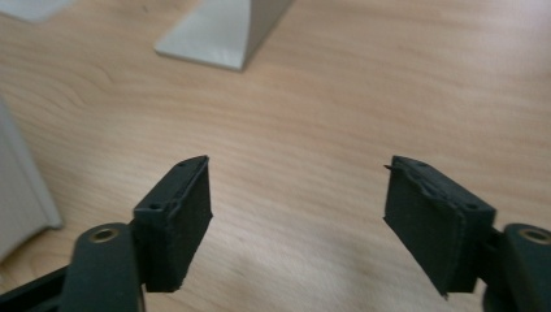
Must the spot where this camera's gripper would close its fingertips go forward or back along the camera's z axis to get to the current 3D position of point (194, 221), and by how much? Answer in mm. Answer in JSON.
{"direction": "back", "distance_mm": 31}

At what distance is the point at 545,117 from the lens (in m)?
0.16

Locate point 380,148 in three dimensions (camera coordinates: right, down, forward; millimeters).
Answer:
(59, -4, 160)

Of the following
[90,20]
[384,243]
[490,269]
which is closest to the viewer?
[490,269]

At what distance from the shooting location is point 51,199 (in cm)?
14.6

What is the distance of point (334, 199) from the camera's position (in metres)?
0.14

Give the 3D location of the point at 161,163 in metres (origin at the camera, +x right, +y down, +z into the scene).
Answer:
(-0.066, 0.004, 0.165)

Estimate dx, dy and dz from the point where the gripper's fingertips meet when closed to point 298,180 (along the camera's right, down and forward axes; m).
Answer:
(0.004, 0.007, 0.040)

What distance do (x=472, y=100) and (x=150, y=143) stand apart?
202 mm

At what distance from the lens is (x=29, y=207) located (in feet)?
0.45

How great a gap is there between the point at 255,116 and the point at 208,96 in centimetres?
3.9

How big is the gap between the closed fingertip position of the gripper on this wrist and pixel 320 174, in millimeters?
44

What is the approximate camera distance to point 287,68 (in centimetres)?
20.4

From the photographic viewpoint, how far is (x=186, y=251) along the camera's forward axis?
7.6 centimetres

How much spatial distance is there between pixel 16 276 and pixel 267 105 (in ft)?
0.51

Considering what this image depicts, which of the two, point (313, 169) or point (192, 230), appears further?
point (313, 169)

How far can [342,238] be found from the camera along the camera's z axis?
5.27 inches

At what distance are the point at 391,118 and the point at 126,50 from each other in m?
0.21

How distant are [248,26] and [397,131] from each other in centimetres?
12.4

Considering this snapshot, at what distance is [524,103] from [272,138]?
15.5cm

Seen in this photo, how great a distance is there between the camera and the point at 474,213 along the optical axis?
0.07 m

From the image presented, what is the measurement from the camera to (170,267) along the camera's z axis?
6.8 cm

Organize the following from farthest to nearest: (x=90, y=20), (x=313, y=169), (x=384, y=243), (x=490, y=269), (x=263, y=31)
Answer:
(x=90, y=20), (x=263, y=31), (x=313, y=169), (x=384, y=243), (x=490, y=269)

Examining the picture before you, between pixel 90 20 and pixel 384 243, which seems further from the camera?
pixel 90 20

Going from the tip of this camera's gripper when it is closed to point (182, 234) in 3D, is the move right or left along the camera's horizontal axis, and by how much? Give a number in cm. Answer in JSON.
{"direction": "left", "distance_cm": 3.3}

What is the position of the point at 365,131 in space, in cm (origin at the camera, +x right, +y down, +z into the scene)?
(5.4, -1.4, 16.7)

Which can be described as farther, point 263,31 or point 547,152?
point 263,31
